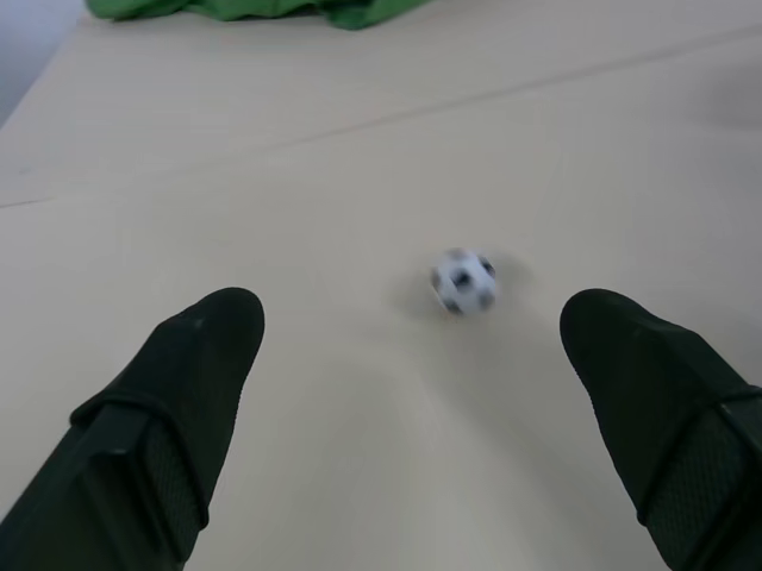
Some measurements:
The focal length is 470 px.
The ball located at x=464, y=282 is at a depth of 17.1 cm.
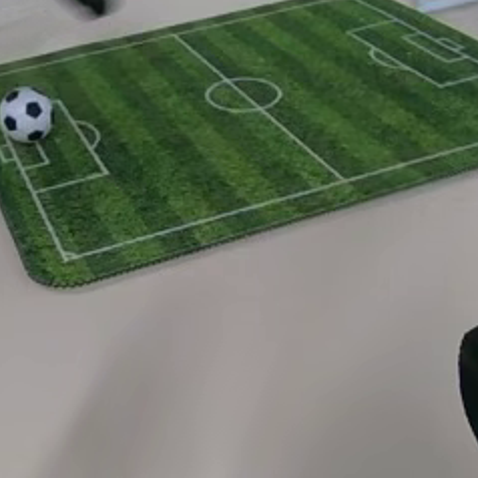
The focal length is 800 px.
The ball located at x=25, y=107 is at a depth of 32.0 cm.
